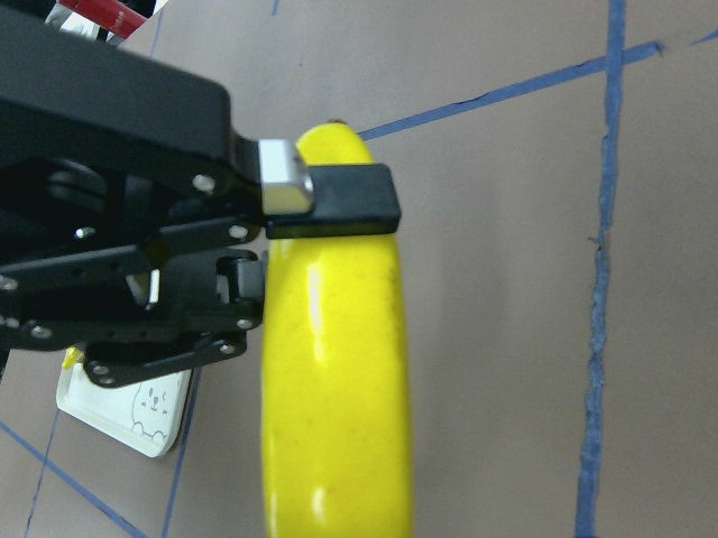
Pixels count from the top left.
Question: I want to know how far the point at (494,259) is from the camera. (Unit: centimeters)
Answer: 32.6 centimeters

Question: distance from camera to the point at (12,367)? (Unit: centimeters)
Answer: 102.9 centimeters

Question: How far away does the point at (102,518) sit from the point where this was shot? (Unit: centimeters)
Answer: 60.1 centimeters

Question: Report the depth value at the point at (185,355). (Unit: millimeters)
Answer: 201 millimeters

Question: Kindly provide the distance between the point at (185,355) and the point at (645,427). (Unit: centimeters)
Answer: 21.2 centimeters

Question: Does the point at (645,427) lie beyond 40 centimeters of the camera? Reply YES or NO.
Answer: NO

